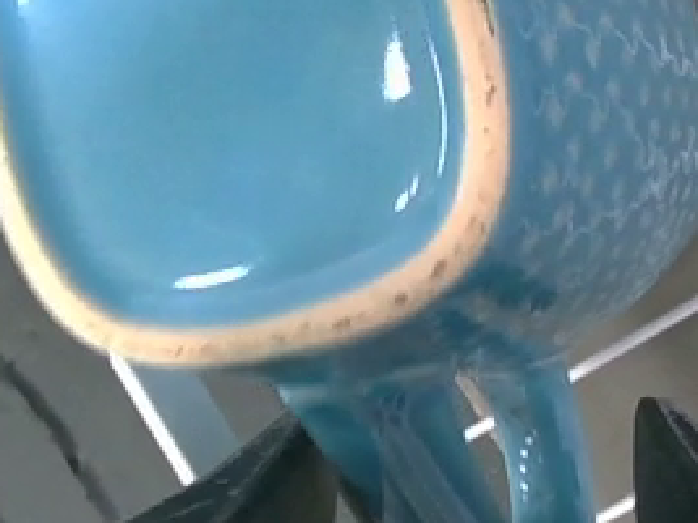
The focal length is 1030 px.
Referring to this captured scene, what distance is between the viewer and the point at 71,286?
98 millimetres

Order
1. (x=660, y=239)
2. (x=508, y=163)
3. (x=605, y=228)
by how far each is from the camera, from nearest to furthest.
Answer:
(x=508, y=163) < (x=605, y=228) < (x=660, y=239)

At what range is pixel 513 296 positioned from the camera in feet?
0.329

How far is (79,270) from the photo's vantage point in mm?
97

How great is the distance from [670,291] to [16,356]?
0.170 metres

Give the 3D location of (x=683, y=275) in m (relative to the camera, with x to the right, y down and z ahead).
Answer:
(0.074, 0.003, 0.219)

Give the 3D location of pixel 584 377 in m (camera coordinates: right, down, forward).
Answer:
(0.054, 0.027, 0.230)

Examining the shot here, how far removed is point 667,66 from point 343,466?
60mm

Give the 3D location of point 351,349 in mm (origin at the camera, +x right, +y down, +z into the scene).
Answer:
(0, 8, 92)

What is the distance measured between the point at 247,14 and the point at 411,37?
14 mm

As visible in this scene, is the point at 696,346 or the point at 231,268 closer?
the point at 231,268

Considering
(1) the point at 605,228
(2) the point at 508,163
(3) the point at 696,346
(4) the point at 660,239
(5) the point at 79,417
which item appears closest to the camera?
(2) the point at 508,163

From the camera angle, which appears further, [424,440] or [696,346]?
[696,346]

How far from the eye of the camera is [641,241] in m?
0.122

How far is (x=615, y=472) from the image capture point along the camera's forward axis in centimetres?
23.0

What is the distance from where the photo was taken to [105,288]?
97 mm

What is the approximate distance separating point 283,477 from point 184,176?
3.8 centimetres

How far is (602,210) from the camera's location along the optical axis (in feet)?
0.348

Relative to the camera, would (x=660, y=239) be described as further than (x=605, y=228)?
Yes

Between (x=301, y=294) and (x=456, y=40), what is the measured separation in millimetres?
25

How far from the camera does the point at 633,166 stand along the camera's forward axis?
111 millimetres

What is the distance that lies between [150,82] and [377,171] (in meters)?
0.022

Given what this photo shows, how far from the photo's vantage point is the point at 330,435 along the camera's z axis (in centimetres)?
10.9
